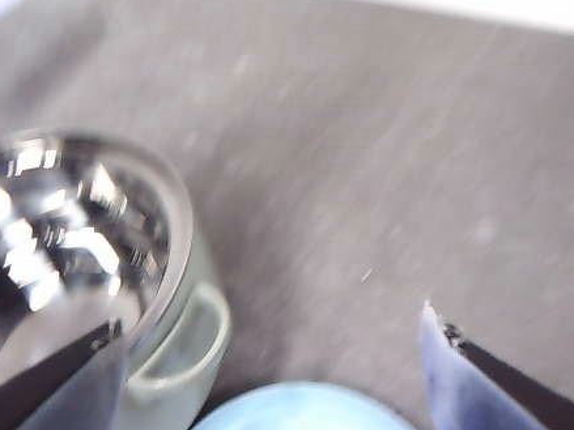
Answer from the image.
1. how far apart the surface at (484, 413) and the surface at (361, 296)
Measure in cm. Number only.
38.3
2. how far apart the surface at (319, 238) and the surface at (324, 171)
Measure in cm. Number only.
8.5
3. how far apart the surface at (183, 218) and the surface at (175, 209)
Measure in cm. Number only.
1.1
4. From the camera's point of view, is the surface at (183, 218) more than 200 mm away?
Yes.
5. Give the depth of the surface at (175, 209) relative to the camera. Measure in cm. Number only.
38.1
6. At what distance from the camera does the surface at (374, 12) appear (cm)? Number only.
76.9
